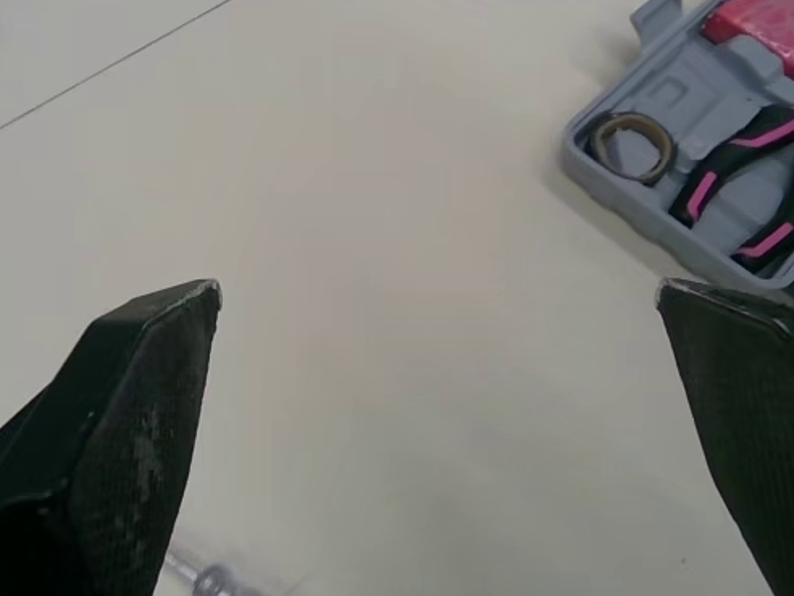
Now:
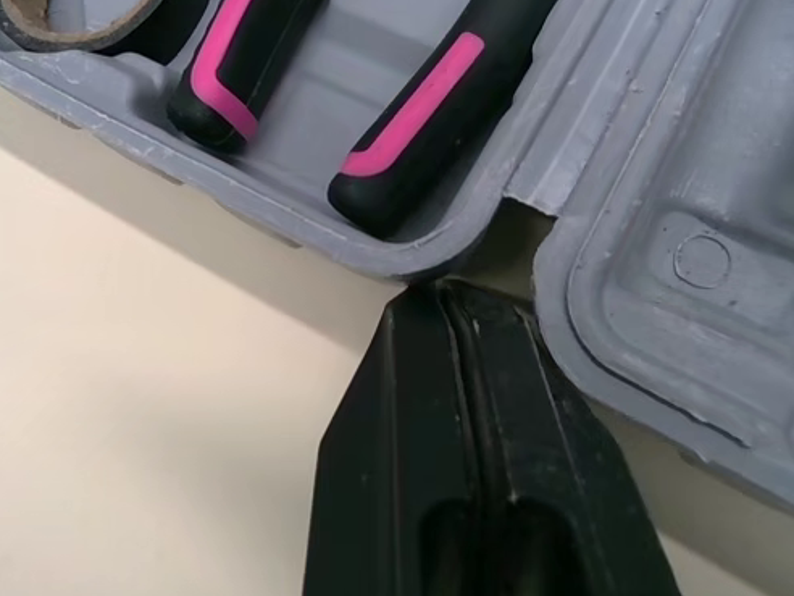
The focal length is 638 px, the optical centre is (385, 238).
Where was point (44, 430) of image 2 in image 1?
[436, 170]
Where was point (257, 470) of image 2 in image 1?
[513, 201]
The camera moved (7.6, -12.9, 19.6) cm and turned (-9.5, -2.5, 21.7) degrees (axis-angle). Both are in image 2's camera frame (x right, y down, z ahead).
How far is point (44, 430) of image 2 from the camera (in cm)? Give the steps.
In image 1: (436, 170)
Lens distortion: small
Without the rotation = (436, 170) rotated by (9.5, 2.5, -21.7) degrees = (416, 42)
Shift in y = 42 − 430 = -388 px
Pixels from centre = 42 − 238 = -196 px
Depth = (focal length × move down − pixels from centre × move ahead) ÷ shift = (638 × (-12.9) − (-196) × 19.6) ÷ (-388) = (-8230.2 − (-3841.6)) ÷ (-388) = -4388.6 ÷ (-388) = 11.3 cm
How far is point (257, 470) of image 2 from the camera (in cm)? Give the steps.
In image 1: (513, 201)
Lens distortion: small
Without the rotation = (513, 201) rotated by (9.5, 2.5, -21.7) degrees = (502, 42)
Shift in y = 42 − 470 = -428 px
Pixels from centre = 42 − 238 = -196 px
Depth = (focal length × move down − pixels from centre × move ahead) ÷ shift = (638 × (-12.9) − (-196) × 19.6) ÷ (-428) = (-8230.2 − (-3841.6)) ÷ (-428) = -4388.6 ÷ (-428) = 10.3 cm
